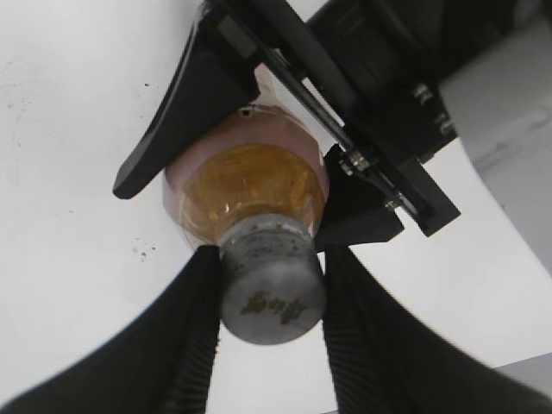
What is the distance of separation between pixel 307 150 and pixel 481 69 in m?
0.07

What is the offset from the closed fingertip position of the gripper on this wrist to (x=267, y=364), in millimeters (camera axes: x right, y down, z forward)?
(-9, 149, 307)

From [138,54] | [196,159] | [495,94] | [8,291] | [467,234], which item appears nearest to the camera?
[495,94]

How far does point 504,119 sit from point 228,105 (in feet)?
0.24

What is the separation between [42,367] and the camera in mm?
366

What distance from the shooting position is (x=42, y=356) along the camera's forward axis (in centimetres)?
36.1

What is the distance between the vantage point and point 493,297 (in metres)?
0.46

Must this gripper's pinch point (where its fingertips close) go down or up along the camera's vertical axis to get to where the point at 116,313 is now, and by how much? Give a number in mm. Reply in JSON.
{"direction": "down", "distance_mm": 78}

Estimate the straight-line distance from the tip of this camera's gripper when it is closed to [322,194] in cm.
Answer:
3.5

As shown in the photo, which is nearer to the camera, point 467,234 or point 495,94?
point 495,94

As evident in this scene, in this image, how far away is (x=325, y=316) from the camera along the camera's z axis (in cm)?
10.9

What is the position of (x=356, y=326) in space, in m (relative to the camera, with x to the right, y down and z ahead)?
(0.015, 0.026, 0.081)

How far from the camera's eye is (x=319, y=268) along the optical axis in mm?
107

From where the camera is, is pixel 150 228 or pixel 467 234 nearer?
pixel 150 228

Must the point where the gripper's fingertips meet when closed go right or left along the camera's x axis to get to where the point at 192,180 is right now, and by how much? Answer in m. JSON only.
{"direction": "left", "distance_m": 0.025}

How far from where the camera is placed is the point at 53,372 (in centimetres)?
37.0

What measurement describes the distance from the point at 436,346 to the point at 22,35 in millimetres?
283

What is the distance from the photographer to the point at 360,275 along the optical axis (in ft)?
0.32

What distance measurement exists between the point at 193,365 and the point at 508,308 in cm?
48.7

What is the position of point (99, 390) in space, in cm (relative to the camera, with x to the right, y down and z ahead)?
(-2.5, 2.8, 6.0)

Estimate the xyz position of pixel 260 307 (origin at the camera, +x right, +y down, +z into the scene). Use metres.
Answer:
(-0.004, 0.028, 0.102)

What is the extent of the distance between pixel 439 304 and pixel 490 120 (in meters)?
0.42

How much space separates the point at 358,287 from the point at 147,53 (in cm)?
23.7

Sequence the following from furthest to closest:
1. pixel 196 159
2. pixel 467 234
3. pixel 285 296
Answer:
pixel 467 234
pixel 196 159
pixel 285 296

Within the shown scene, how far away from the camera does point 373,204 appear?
150 millimetres

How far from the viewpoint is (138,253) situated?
33.8cm
